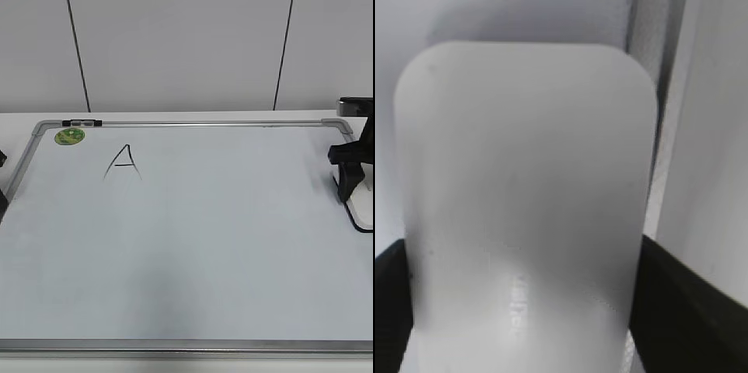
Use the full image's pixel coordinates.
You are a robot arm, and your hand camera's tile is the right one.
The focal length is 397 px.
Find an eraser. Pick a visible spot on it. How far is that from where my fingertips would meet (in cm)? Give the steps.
Where the fingertips would meet: pixel (519, 263), depth ≈ 12.1 cm
Eraser: pixel (521, 162), depth ≈ 9.3 cm
Ahead = object depth - fingertip depth = 9.3 - 12.1 = -2.8 cm
Right of the fingertips ≈ 0.1 cm
Down from the fingertips ≈ -2.9 cm
Straight-line distance = √(ahead² + right² + down²) = √((-2.8)² + 0.1² + (-2.9)²) = 4.0 cm
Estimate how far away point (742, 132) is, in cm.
12.8
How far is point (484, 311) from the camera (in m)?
0.103
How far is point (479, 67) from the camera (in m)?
0.087
